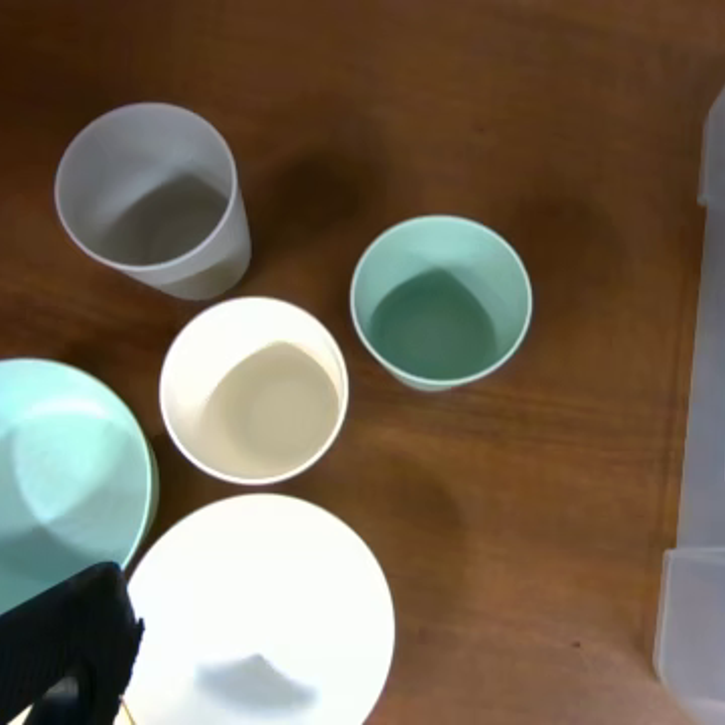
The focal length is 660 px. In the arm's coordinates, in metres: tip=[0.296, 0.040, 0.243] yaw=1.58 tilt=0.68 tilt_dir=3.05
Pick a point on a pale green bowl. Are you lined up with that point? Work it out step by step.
Pale green bowl: at (15, 470)
Spot straight below the gripper: (411, 535)
Offset right in the image ≈ -0.202 m
Offset up in the image ≈ 0.030 m
Image right, in the arm's axes = (cos(yaw), sin(yaw)) = (cos(1.58), sin(1.58)) = (-0.009, 1.000)
Image up, in the arm's axes = (-sin(yaw), cos(yaw)) = (-1.000, -0.009)
Move = offset right * image right + offset up * image up = -0.202 * (-0.009, 1.000) + 0.030 * (-1.000, -0.009) = (-0.028, -0.202) m
New position = tip + move = (0.296, 0.040) + (-0.028, -0.202) = (0.268, -0.162) m
Distance to move = sqrt((-0.028)^2 + (-0.202)^2) = 0.204 m
Lined up (within 0.02 m)? 0.204 >= 0.02, so no
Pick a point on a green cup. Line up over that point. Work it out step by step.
Green cup: at (440, 278)
Spot straight below the gripper: (411, 535)
Offset right in the image ≈ 0.012 m
Offset up in the image ≈ 0.133 m
Image right, in the arm's axes = (cos(yaw), sin(yaw)) = (cos(1.58), sin(1.58)) = (-0.009, 1.000)
Image up, in the arm's axes = (-sin(yaw), cos(yaw)) = (-1.000, -0.009)
Move = offset right * image right + offset up * image up = 0.012 * (-0.009, 1.000) + 0.133 * (-1.000, -0.009) = (-0.133, 0.011) m
New position = tip + move = (0.296, 0.040) + (-0.133, 0.011) = (0.163, 0.051) m
Distance to move = sqrt((-0.133)^2 + 0.011^2) = 0.133 m
Lined up already (within 0.02 m)? 0.133 >= 0.02, so no
